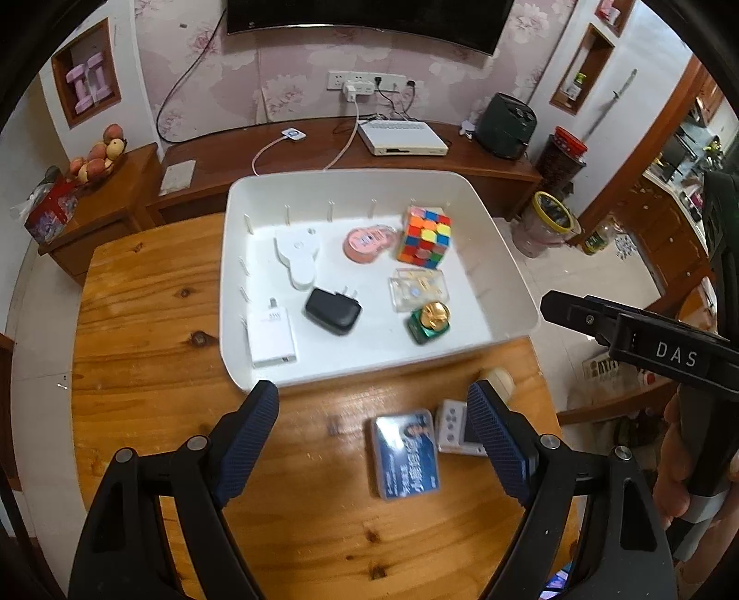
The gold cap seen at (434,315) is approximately 3.1 centimetres in width.
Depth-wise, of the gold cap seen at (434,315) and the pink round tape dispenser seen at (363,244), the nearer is the gold cap.
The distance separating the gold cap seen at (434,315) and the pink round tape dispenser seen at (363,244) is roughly 12.9 centimetres.
